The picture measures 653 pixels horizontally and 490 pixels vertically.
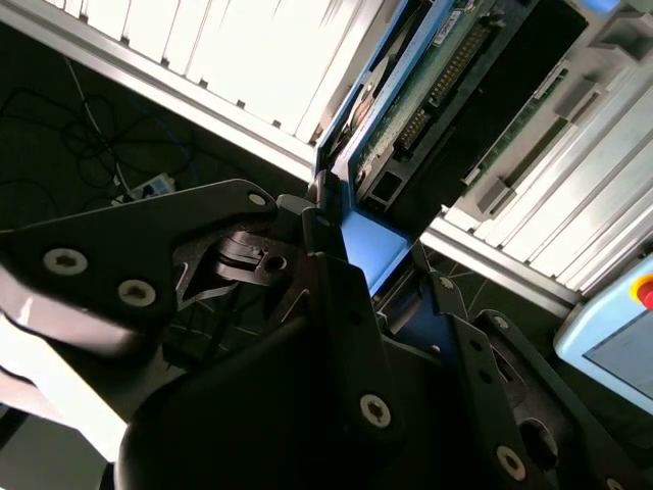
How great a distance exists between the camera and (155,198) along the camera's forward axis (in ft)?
0.301

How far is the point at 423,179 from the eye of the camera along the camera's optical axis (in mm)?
126

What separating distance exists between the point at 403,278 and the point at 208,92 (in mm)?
331

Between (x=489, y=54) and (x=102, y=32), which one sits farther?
(x=102, y=32)

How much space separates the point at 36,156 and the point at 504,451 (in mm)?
1612

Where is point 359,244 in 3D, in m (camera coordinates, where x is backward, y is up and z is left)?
(-0.133, -0.001, -0.011)

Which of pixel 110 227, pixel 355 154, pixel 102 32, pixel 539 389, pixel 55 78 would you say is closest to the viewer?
pixel 110 227

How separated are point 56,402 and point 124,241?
0.101 feet

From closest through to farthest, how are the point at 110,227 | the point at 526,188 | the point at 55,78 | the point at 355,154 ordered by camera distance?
the point at 110,227 < the point at 355,154 < the point at 526,188 < the point at 55,78

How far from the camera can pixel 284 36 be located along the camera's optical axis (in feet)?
1.183

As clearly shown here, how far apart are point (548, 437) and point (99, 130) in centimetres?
145.6

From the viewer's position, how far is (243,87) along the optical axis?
38.5 centimetres

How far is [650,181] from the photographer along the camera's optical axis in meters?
0.403

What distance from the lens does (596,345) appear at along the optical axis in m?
0.466

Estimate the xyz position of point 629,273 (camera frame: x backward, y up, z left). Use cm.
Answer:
(-42.4, -3.2, -32.2)

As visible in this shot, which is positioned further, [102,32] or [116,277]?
[102,32]

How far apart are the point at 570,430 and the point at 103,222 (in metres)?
0.114

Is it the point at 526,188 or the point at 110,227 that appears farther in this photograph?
the point at 526,188

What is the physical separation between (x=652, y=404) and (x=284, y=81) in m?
0.593

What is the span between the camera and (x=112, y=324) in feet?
0.211

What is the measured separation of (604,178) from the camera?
405mm

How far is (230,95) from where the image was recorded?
15.34 inches

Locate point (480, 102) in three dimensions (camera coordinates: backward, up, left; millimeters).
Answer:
(-112, 39, -43)
